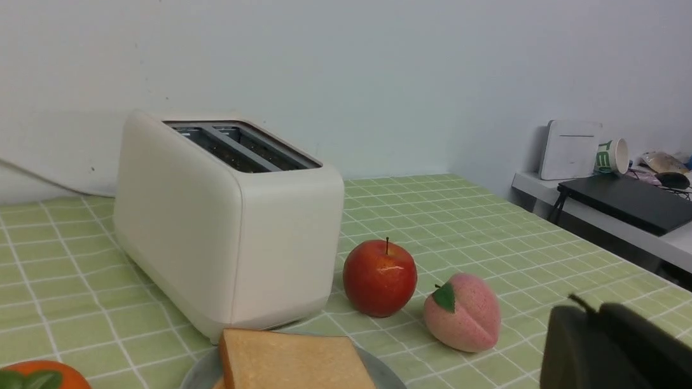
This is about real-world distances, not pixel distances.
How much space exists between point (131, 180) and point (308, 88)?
1.276 feet

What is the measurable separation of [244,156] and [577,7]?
3.159ft

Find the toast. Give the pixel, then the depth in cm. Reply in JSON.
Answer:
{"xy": [297, 374], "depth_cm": 43.8}

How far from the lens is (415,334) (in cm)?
59.6

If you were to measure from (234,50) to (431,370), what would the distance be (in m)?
0.514

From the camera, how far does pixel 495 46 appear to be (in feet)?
3.634

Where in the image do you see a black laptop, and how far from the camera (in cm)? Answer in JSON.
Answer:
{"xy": [634, 196], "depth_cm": 128.2}

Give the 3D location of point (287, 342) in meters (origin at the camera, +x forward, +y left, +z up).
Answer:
(0.477, 0.049, -0.123)

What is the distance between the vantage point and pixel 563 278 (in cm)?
80.6

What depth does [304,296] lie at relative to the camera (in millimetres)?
539

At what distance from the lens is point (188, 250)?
1.659ft

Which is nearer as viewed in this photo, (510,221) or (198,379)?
(198,379)

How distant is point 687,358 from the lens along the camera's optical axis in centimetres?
9.2

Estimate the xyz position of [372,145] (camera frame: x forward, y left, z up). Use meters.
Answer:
(1.034, -0.048, 0.088)

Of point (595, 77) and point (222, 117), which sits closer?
point (222, 117)

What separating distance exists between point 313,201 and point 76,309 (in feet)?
0.772

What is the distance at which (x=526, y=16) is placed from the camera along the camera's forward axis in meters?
1.122

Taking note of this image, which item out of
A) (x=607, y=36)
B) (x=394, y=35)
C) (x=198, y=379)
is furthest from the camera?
(x=607, y=36)

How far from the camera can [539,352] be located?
61.2 cm
